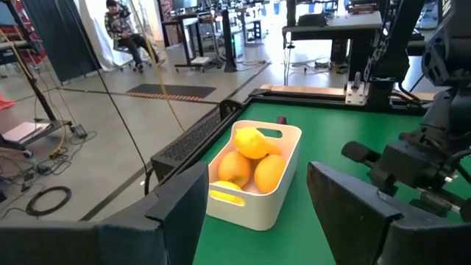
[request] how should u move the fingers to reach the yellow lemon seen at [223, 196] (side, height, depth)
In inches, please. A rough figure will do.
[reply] Left: 1 inch / down: 6 inches / forward: 8 inches.
